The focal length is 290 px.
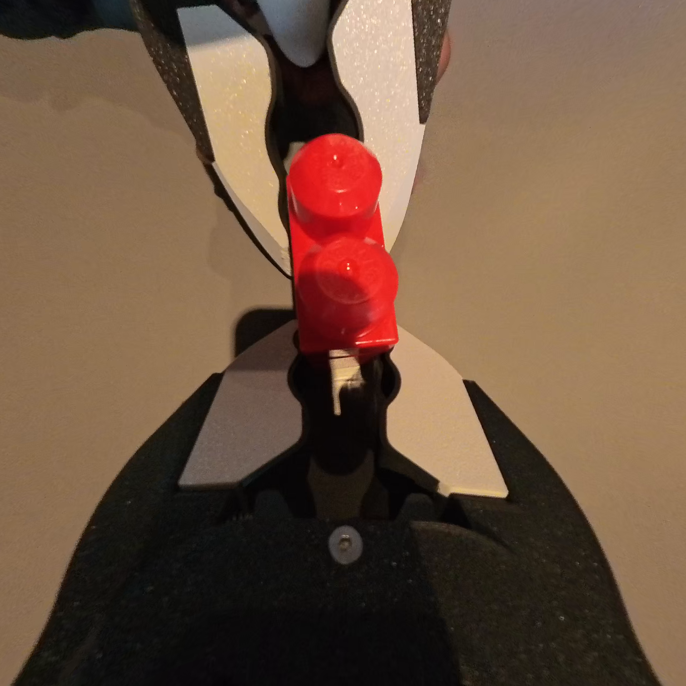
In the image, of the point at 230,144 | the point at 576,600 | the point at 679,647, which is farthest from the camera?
the point at 679,647

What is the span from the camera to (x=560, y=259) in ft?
0.546

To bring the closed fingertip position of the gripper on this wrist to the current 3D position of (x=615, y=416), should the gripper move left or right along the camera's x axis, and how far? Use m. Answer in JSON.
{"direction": "right", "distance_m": 0.142}

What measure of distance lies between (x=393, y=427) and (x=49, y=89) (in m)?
0.261

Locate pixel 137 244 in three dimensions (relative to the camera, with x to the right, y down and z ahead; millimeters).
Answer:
(-107, -51, 150)

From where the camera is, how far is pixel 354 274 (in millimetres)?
72

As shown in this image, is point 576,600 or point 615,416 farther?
point 615,416

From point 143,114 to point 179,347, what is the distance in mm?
140

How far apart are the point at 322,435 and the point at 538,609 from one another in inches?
4.04

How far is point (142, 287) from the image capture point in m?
0.146

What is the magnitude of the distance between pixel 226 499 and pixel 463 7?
31.9cm

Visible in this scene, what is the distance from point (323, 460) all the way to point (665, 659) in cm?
17.6

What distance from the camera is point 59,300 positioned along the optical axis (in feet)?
0.464

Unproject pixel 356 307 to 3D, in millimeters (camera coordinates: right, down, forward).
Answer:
(3, -9, 72)

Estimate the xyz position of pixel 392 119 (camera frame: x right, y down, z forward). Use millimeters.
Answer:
(18, -81, 105)

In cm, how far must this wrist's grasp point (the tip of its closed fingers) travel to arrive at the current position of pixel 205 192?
10.8

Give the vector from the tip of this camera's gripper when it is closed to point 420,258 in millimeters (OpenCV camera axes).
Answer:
(43, -39, 16)

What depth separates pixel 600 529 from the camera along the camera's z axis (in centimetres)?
13.8

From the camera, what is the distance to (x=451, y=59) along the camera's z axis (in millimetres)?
190

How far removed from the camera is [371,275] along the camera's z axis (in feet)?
0.238

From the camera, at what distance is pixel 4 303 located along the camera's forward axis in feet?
0.457

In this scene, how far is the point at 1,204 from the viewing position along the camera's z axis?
0.488 ft

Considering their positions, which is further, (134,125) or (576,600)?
(134,125)

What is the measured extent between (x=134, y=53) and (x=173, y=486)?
249 millimetres

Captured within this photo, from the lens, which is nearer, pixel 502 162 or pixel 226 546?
pixel 226 546

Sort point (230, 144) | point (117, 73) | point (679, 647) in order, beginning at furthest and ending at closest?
point (117, 73) → point (679, 647) → point (230, 144)

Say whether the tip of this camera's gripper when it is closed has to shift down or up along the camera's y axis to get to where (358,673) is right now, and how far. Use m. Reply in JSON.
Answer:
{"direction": "down", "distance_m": 0.051}
